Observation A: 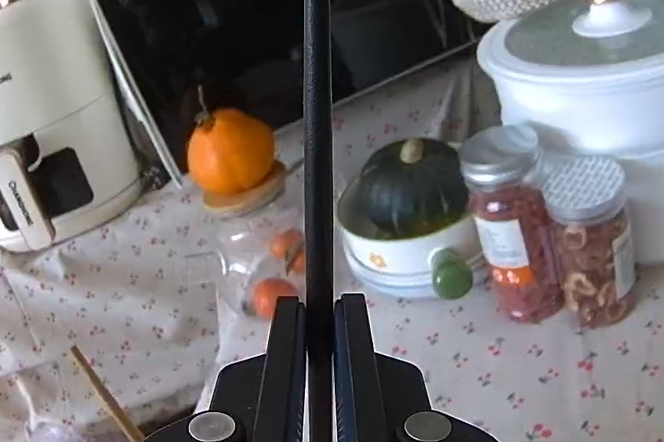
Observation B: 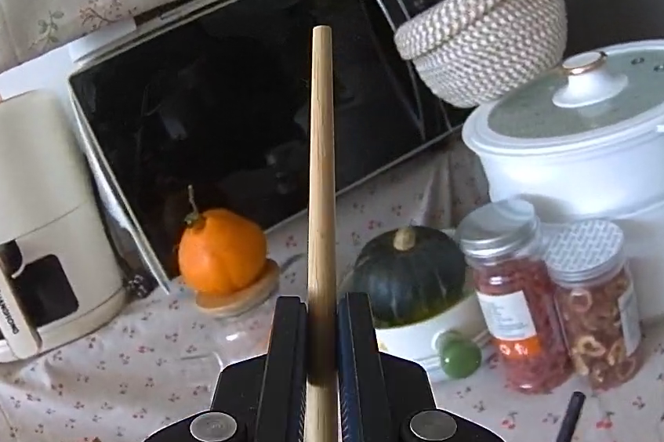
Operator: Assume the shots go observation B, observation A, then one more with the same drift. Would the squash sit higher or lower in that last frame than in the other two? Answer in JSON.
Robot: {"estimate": "higher"}
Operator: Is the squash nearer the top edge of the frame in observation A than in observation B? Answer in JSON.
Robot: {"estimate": "yes"}
